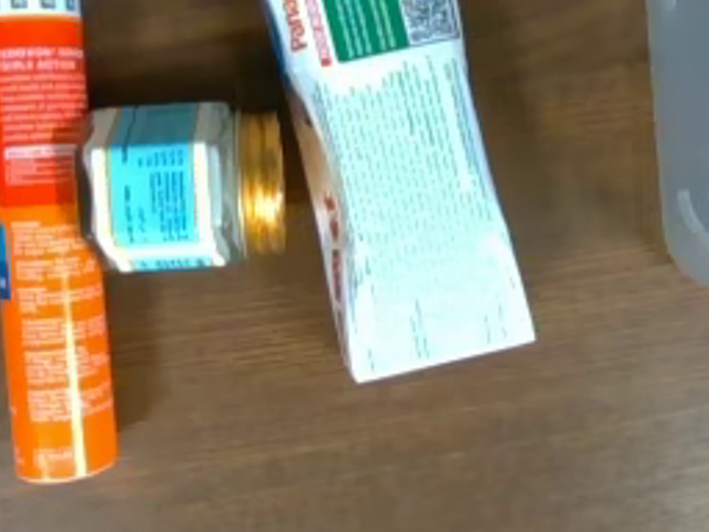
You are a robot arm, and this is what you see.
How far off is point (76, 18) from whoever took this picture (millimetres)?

234mm

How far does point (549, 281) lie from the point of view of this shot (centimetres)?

27cm

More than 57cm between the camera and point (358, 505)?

No

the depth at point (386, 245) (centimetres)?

24cm

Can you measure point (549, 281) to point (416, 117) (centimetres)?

7cm

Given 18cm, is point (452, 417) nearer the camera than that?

No

